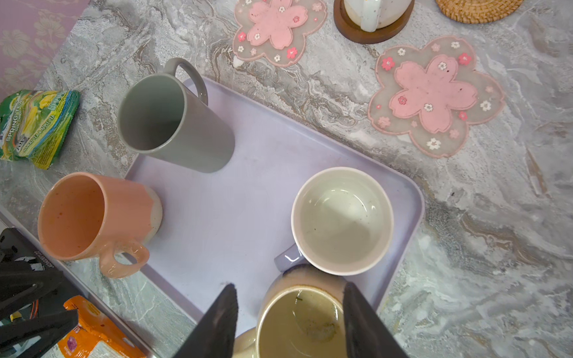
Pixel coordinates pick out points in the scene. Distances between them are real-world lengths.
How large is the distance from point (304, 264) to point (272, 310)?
0.047m

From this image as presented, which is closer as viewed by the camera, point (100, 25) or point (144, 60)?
point (144, 60)

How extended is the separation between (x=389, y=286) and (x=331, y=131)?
0.187m

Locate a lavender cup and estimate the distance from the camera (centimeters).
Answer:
(342, 219), 26.9 centimeters

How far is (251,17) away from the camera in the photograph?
1.160 feet

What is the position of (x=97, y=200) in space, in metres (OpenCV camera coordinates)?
(-0.255, 0.026, 0.304)

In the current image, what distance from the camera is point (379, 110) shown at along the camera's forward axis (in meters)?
0.289

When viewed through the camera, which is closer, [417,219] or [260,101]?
[417,219]

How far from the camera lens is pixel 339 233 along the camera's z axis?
267 millimetres

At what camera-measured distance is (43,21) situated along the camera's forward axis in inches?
17.81

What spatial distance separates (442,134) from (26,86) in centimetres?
78.9

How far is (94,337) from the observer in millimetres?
296

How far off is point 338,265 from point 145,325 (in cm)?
28.7

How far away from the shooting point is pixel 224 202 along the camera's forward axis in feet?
1.026

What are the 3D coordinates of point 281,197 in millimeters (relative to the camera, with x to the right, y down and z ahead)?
(-6, 23, 297)

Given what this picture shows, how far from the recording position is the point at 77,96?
394 mm

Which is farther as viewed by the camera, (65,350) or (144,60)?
(144,60)

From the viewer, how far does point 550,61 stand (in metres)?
0.257
